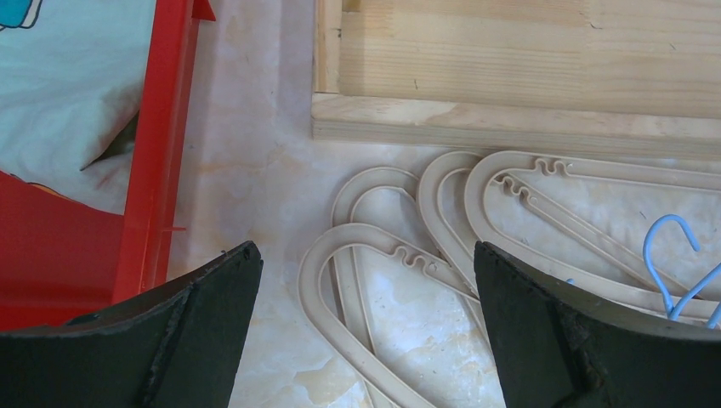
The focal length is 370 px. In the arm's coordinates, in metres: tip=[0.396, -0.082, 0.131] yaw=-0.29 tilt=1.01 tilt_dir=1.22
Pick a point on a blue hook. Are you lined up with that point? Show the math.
Blue hook: at (654, 274)
Spot straight below the gripper: (350, 252)
Error right in the picture ≈ 0.214 m
Error up in the picture ≈ -0.015 m
Picture right, in the arm's axes = (cos(yaw), sin(yaw)) = (cos(-0.29), sin(-0.29)) = (0.958, -0.286)
Picture up, in the arm's axes = (-sin(yaw), cos(yaw)) = (0.286, 0.958)
Move = error right × picture right + error up × picture up = 0.214 × (0.958, -0.286) + (-0.015) × (0.286, 0.958) = (0.201, -0.076) m
New position = tip + move = (0.396, -0.082) + (0.201, -0.076) = (0.597, -0.158) m
Distance to move = √(0.201² + (-0.076)²) = 0.215 m
Lined up (within 0.02 m)? 0.215 ≥ 0.02, so no
